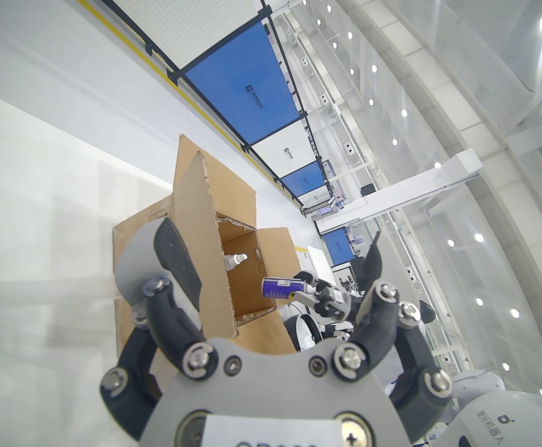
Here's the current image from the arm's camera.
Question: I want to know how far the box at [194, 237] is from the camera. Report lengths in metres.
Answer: 0.263m.

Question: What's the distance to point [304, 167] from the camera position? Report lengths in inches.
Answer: 173.2in.

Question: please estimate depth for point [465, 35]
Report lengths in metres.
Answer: 5.400m.

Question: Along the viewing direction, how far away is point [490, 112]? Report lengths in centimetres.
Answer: 568.2cm.

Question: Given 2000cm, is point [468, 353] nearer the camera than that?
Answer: Yes.

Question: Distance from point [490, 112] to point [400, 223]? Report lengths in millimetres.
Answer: 4621mm.

